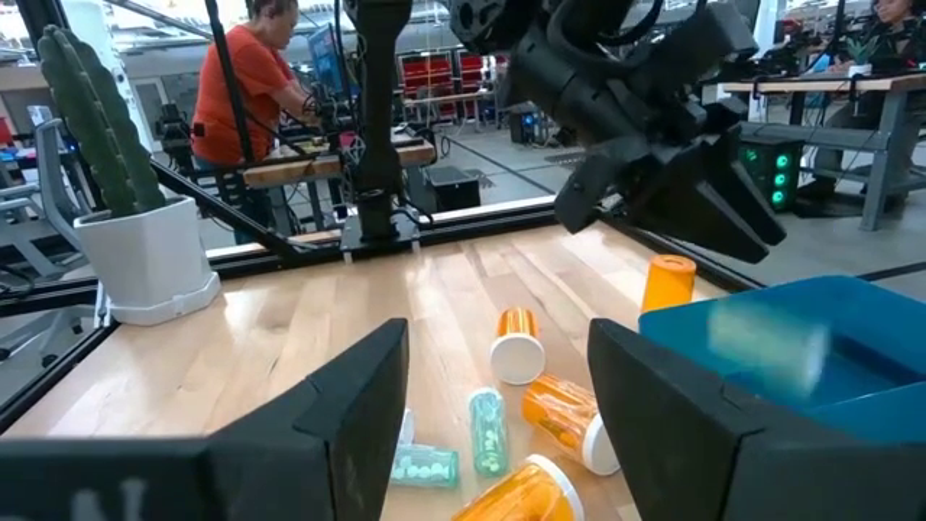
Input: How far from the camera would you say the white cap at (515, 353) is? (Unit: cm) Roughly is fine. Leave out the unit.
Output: 39
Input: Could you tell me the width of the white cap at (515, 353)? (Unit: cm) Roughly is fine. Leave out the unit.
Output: 4
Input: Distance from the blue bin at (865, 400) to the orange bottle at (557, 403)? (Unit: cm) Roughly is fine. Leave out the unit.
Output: 17
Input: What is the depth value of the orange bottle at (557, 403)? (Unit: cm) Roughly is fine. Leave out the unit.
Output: 32
